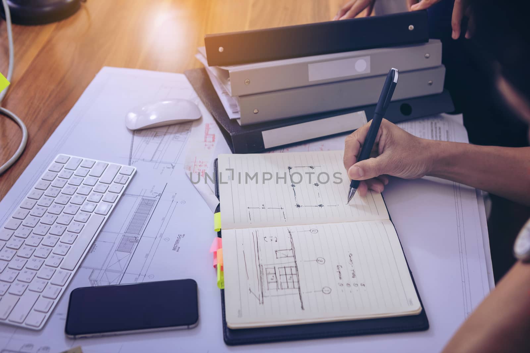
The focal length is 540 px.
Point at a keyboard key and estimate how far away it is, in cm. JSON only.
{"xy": [82, 242], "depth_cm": 60.5}
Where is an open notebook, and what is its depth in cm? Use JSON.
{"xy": [307, 244], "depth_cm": 59.4}
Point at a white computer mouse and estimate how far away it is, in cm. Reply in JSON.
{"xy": [161, 113], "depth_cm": 74.1}
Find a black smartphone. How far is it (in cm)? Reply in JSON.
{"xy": [132, 308], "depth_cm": 54.8}
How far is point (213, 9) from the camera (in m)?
0.987
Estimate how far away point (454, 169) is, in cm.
67.3
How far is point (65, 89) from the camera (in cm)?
80.6
